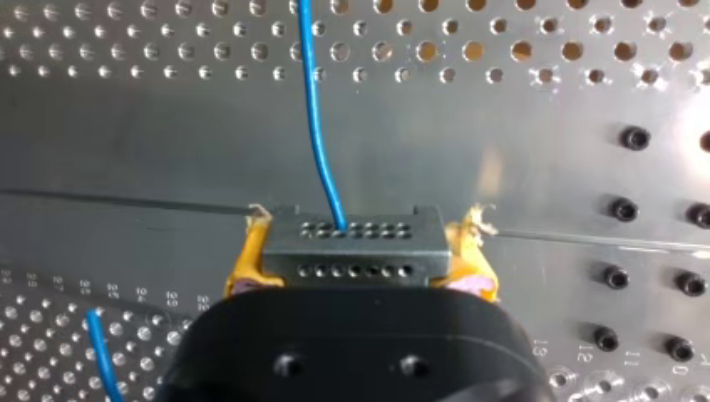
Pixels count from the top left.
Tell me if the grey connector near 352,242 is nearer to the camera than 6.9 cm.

no

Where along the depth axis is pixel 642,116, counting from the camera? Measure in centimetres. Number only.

20.7

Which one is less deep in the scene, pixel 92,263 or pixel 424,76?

pixel 424,76

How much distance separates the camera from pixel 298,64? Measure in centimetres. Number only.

24.0

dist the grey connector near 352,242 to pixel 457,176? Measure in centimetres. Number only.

13.0

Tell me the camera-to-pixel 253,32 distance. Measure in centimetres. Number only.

24.2

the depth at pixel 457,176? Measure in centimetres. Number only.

23.2

